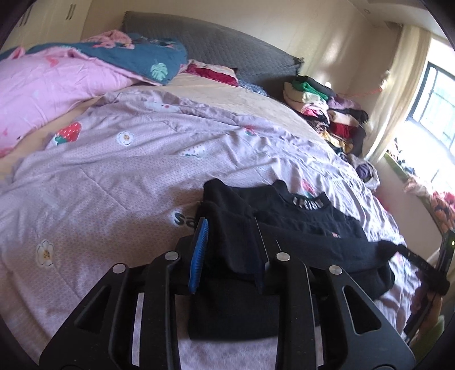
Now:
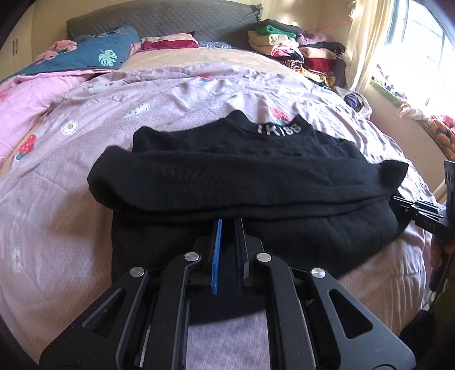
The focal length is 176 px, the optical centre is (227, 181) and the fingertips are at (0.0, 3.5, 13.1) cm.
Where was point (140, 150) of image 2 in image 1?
[213, 201]
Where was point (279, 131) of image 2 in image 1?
[308, 205]
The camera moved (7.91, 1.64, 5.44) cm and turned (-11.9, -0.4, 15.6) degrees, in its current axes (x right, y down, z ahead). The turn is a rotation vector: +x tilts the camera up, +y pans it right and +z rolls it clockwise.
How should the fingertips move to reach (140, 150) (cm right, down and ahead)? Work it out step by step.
In image 1: (213, 201)
Lens distortion: too large to triangulate
Depth by eye ≈ 17.3 cm
Right of the camera ≈ -9.4 cm
Down from the camera ≈ -3.4 cm
From the fingertips = (right, down, depth) − fingertips = (-9.4, -3.4, 17.3) − (0.0, 3.5, 13.1) = (-9.4, -6.9, 4.2) cm
Between the fingers? no
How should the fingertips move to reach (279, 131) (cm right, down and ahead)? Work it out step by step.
In image 1: (308, 205)
Lens distortion: too large to triangulate
Depth by eye ≈ 26.6 cm
Right of the camera ≈ 8.5 cm
Down from the camera ≈ -8.0 cm
From the fingertips = (right, down, depth) − fingertips = (8.5, -8.0, 26.6) − (0.0, 3.5, 13.1) = (8.5, -11.5, 13.5) cm
Between the fingers? no
